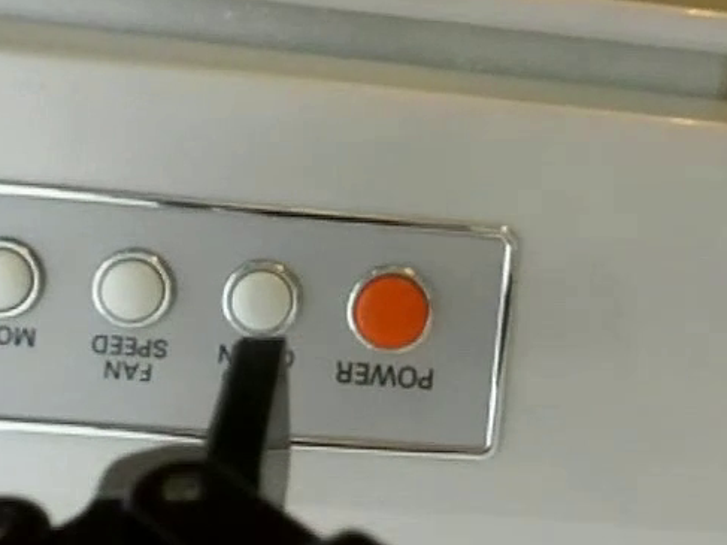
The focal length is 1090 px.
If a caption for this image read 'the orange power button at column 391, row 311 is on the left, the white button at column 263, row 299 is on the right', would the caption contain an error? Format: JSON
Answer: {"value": "yes"}
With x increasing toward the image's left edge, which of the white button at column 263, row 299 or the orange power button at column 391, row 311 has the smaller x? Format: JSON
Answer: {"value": "the orange power button"}
